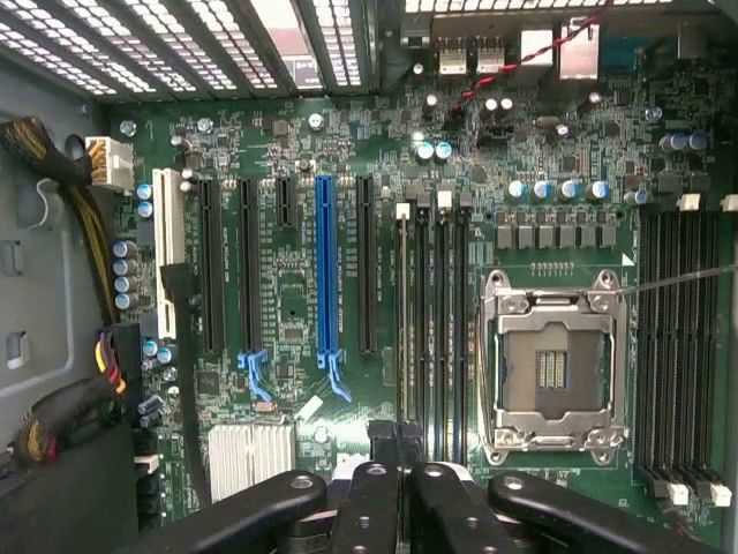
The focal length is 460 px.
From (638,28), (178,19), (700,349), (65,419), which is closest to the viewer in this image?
(178,19)

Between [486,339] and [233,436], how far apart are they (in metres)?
0.143

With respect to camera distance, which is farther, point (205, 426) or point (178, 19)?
point (205, 426)

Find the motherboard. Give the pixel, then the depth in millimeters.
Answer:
(288, 300), 243 millimeters

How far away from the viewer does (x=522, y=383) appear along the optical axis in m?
0.236

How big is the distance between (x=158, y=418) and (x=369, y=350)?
0.405 feet

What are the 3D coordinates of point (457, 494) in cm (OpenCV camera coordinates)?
(1.9, 4.5, 9.7)

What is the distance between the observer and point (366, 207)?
0.757ft

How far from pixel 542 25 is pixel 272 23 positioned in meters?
0.121

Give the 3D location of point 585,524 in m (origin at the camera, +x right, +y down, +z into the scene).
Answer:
(0.041, 0.046, 0.086)

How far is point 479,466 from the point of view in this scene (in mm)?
242

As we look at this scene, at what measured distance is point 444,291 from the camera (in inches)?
9.32

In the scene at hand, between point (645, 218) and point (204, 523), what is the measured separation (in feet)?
0.775

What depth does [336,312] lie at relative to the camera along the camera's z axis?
0.239 meters

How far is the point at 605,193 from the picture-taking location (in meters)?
0.225

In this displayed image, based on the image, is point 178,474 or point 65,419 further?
point 178,474

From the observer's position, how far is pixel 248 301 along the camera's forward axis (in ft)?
0.779

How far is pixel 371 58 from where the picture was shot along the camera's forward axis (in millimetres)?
195
